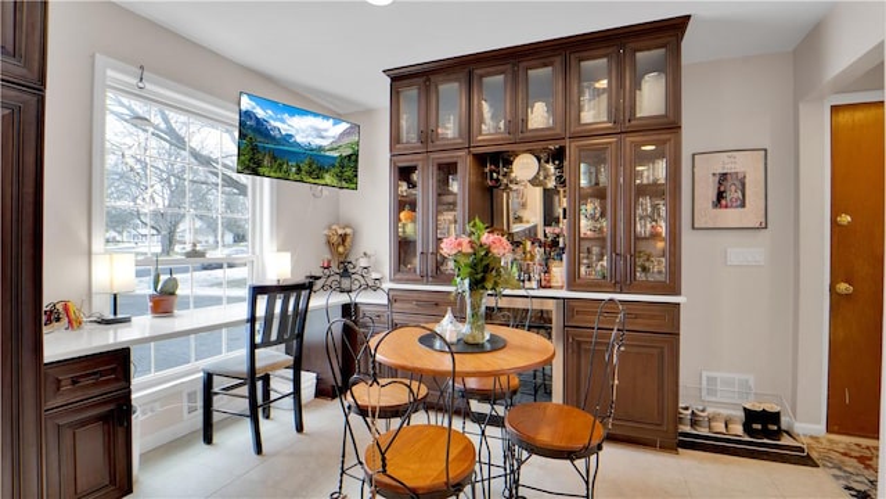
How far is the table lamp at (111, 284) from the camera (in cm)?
231.8
